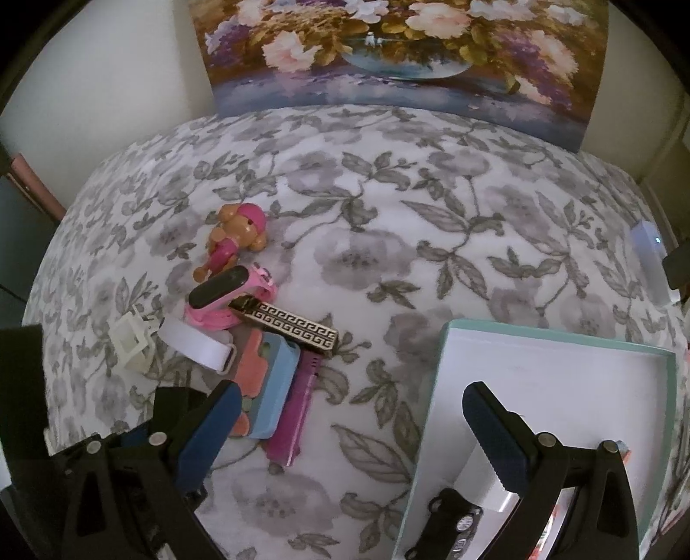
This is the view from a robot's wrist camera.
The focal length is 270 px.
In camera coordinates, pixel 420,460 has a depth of 139 mm.
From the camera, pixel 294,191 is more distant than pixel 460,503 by 153 mm.
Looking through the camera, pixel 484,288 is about 190 mm away.
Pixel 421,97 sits 300 mm from the camera.
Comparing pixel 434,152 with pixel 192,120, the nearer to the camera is pixel 434,152.
